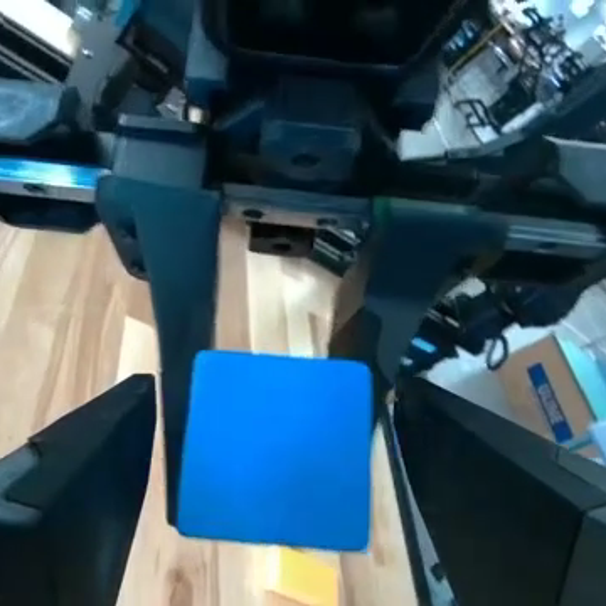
Not the length, the width: how wide is the blue block near x=275, y=472?
Answer: 1.2 in.
